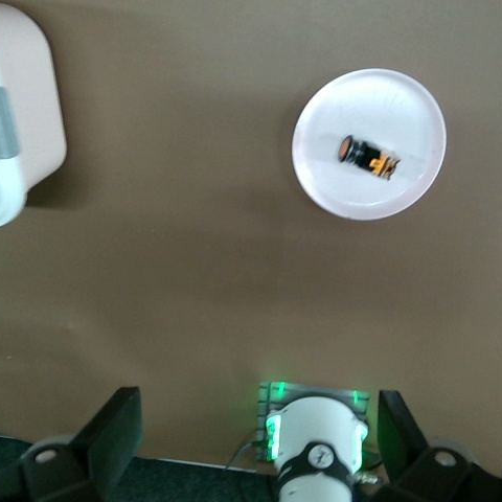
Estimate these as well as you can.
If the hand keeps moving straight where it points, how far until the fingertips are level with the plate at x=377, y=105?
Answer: 34.6 centimeters
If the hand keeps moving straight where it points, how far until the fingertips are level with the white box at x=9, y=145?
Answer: 24.5 centimeters
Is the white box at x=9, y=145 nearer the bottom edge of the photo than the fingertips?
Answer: No
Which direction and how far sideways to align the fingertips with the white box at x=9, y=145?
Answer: Left by 25.9 centimeters
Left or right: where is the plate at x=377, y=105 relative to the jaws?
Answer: Right
